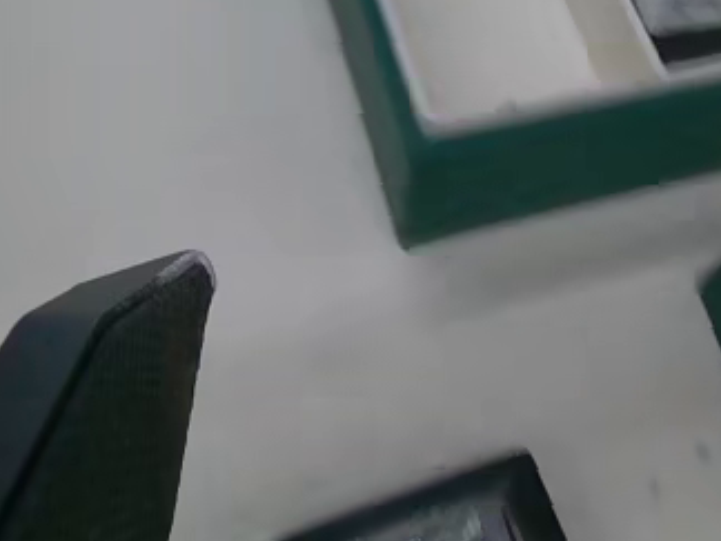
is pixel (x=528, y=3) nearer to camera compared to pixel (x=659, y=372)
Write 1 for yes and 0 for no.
0
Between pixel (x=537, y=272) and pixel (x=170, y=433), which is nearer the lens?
pixel (x=170, y=433)
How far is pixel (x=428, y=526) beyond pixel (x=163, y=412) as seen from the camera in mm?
135 millimetres
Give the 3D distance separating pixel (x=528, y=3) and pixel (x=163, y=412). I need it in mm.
248 millimetres
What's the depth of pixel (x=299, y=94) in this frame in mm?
287 millimetres
